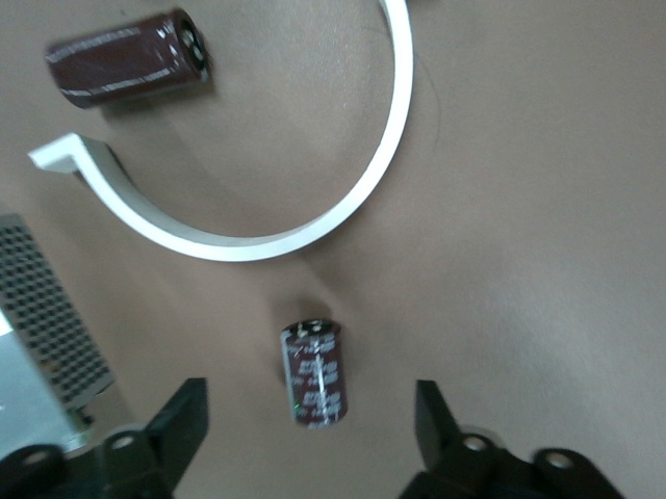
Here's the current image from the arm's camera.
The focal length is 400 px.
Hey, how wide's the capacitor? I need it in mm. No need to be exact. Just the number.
29
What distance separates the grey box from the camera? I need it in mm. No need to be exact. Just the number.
210
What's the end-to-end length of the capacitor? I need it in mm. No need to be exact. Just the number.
52
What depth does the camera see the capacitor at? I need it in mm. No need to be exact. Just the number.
193
